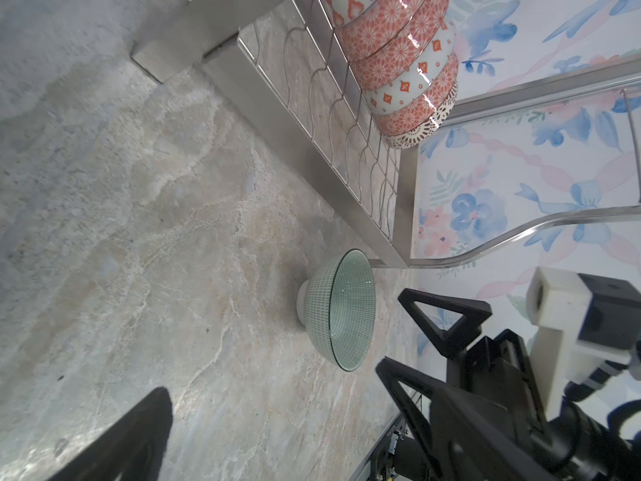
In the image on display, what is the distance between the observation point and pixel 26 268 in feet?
0.368

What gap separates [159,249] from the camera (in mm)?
163

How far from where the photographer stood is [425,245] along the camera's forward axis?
86.0 cm

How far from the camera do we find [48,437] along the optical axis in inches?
4.58

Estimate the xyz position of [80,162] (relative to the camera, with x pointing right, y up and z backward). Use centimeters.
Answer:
(-12.2, 3.7, -13.0)

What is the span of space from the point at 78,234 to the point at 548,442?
0.301 meters

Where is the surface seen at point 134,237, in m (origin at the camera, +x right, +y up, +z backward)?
(-0.109, 0.002, -0.151)

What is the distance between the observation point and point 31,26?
0.381ft

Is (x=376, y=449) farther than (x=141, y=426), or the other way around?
(x=376, y=449)

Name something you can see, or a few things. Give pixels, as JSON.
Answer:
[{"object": "pale green bowl", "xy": [341, 307]}]

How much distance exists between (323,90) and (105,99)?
0.841ft

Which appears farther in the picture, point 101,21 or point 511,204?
point 511,204

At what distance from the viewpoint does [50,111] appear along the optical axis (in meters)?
0.121

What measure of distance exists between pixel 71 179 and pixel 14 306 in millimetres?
59

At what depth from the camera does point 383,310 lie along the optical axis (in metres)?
0.533

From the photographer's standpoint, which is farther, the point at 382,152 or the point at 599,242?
the point at 599,242

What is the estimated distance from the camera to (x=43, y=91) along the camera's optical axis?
4.67 inches

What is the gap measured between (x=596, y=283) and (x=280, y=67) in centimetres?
29.5
